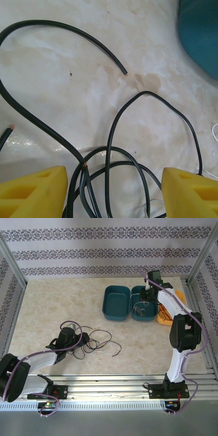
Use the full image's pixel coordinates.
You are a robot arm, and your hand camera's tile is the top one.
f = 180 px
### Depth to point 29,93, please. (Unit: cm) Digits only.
11.3

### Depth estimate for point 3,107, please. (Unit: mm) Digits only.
104

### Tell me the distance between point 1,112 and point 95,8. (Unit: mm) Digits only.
113

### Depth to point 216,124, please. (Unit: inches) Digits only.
10.6

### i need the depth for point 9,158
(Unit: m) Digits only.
0.103

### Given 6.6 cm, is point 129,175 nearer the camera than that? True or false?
false

